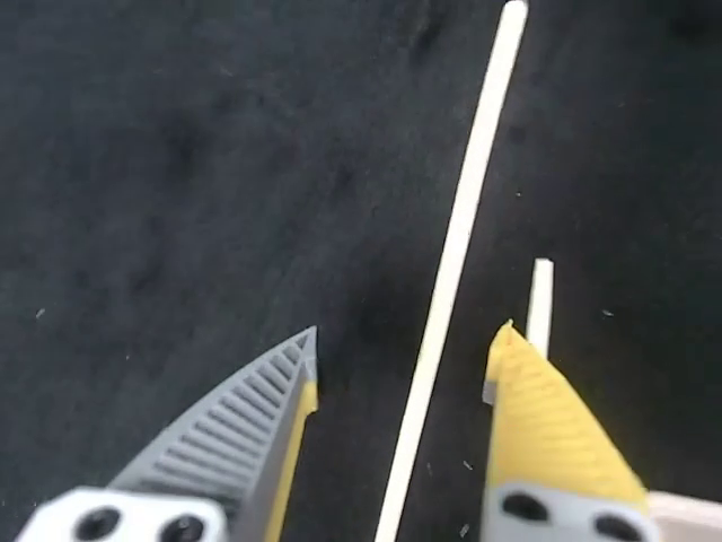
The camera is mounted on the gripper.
how far between point 371,108 and the loose chopstick at 457,237
(in metres) No need to be exact.

0.04

How much distance lies between point 674,372 and point 72,426, point to point, in metres? No need to be exact.

0.18

Work out how far point 271,395 is from point 547,154. (in metres) No need to be exact.

0.09

Which is the closer of the two, the loose chopstick at 457,237 or point 271,395?

point 271,395

distance from camera to point 371,108, in metres? No need to be exact.

0.13

For this image, determine the depth of point 232,435. (in metres) No need to be exact.

0.09

